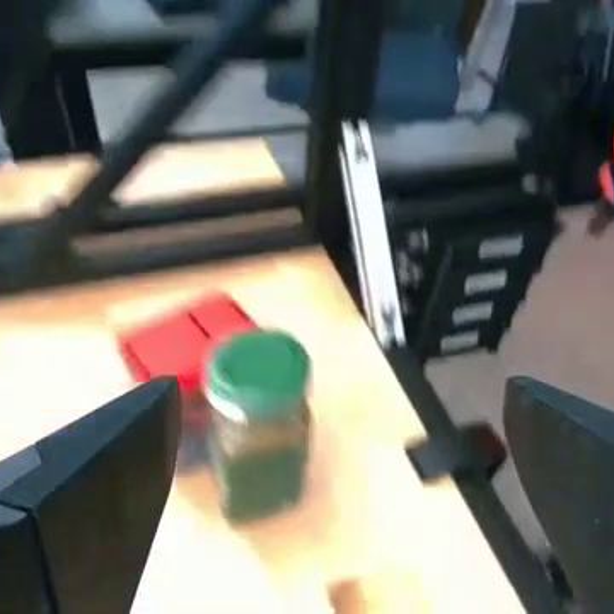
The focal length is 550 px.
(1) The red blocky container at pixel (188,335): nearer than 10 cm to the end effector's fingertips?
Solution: no
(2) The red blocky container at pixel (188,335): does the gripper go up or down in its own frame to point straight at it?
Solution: down
